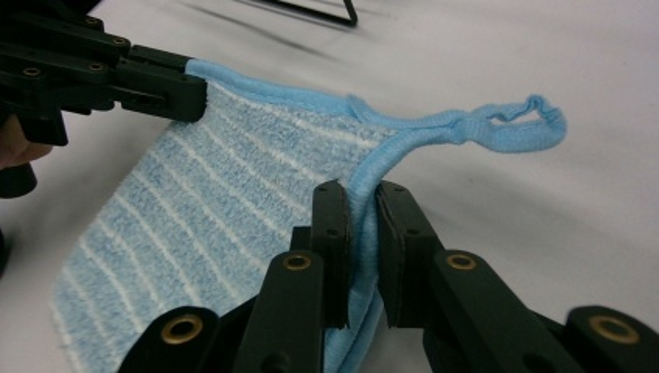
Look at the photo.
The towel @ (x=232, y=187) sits 15.7 cm from the camera.
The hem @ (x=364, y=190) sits 10.0 cm from the camera.
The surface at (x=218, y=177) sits 16.4 cm from the camera.
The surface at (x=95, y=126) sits 27.2 cm from the camera.
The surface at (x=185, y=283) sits 14.0 cm from the camera.
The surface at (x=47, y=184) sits 26.0 cm from the camera.
